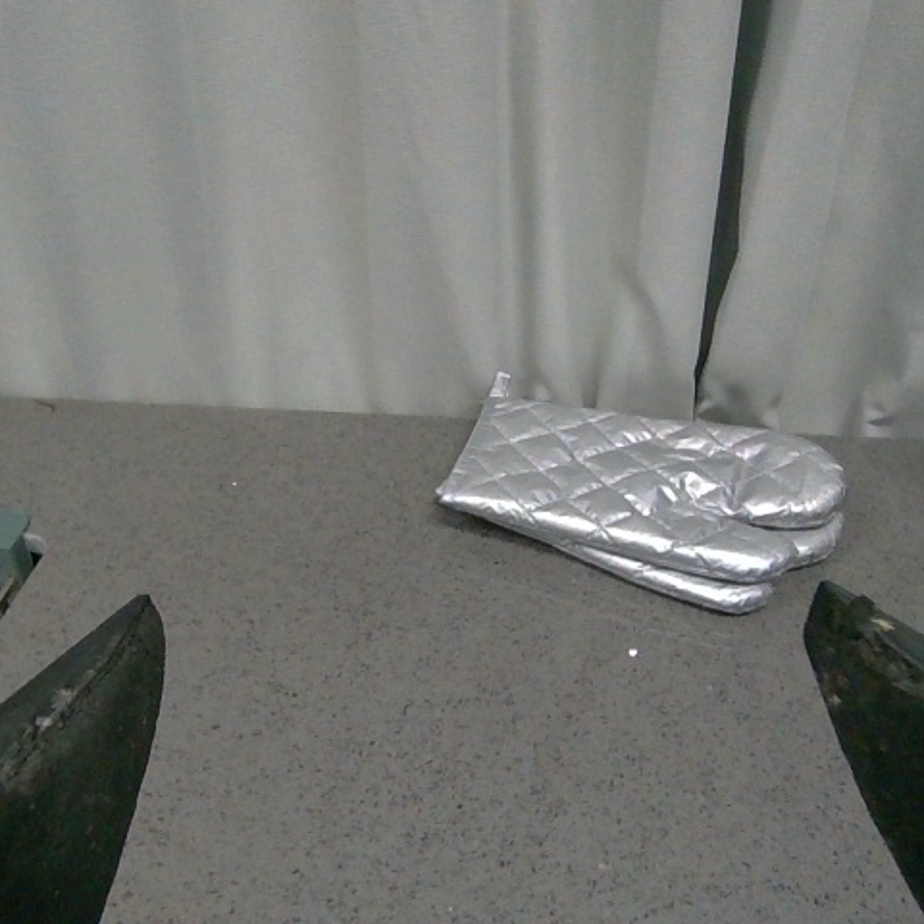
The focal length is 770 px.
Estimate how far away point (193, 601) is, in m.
0.468
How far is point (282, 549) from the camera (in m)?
0.509
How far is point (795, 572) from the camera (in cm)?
50.7
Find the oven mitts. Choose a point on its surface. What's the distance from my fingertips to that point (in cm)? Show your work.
Where the fingertips would meet: at (481, 612), depth ≈ 10.2 cm
Oven mitts: at (655, 491), depth ≈ 50.9 cm
Forward = object depth − fingertip depth = 50.9 − 10.2 = 40.7 cm
Right of the fingertips ≈ 15.7 cm
Down from the fingertips ≈ -0.6 cm
Distance = √(forward² + right² + down²) = √(40.7² + 15.7² + (-0.6)²) = 43.6 cm
